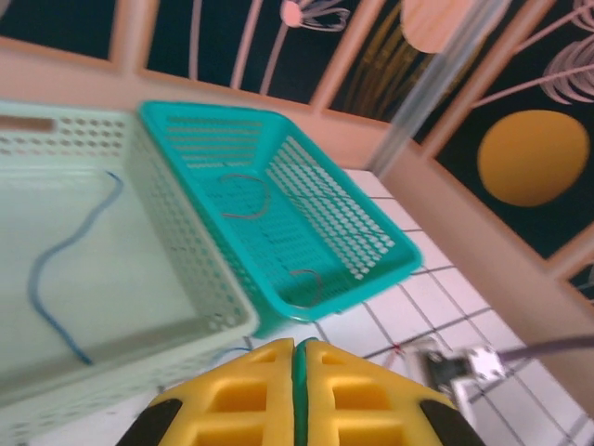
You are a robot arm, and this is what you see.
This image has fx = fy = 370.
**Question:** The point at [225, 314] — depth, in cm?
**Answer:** Roughly 34.9 cm from the viewpoint.

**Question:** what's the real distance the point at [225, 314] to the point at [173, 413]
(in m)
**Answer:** roughly 0.296 m

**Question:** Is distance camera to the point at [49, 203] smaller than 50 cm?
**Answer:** Yep.

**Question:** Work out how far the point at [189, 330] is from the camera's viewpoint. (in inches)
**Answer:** Depth: 14.7 in.

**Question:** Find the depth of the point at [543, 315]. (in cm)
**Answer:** Roughly 65.6 cm from the viewpoint.

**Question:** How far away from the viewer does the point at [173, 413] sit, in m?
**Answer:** The camera is 0.061 m from the point at [173, 413].

